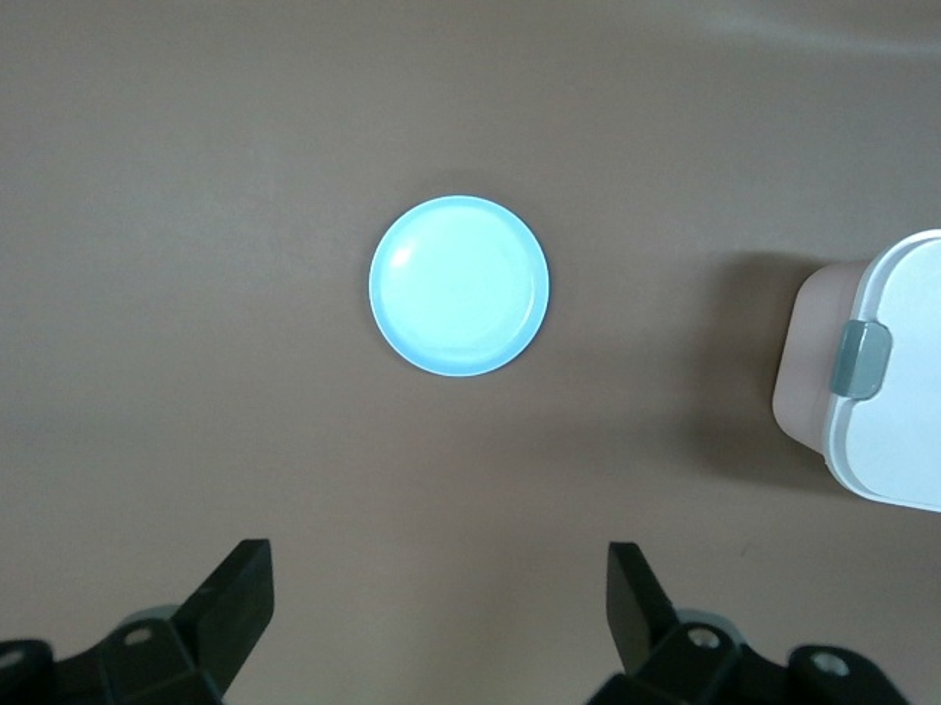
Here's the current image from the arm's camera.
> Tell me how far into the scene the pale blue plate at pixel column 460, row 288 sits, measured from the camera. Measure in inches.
23.7 inches.
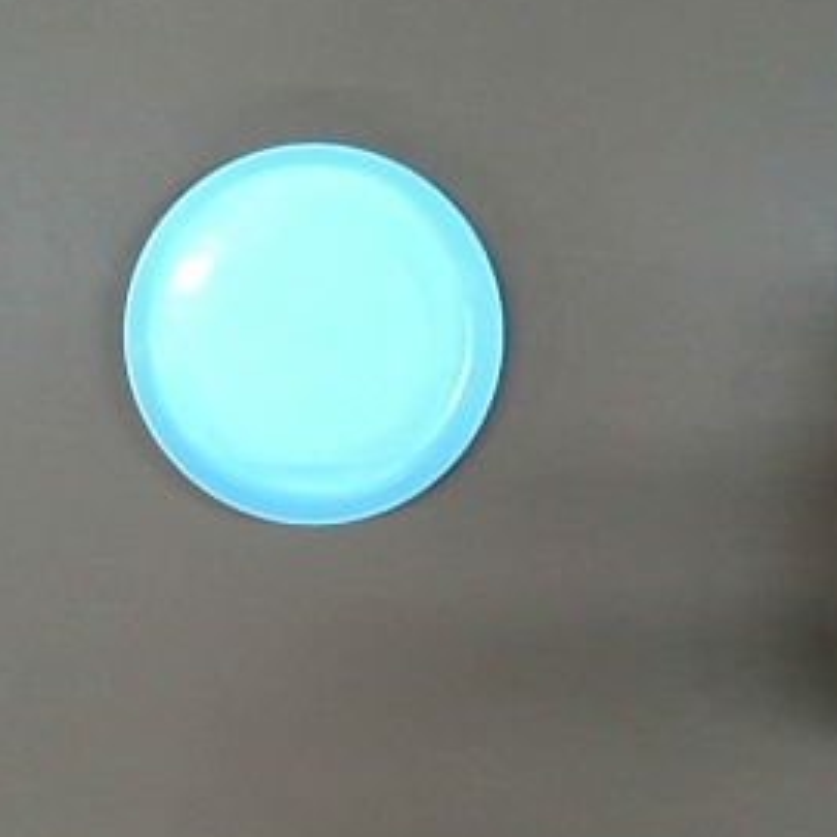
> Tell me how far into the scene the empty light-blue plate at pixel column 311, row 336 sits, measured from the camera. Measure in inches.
23.7 inches.
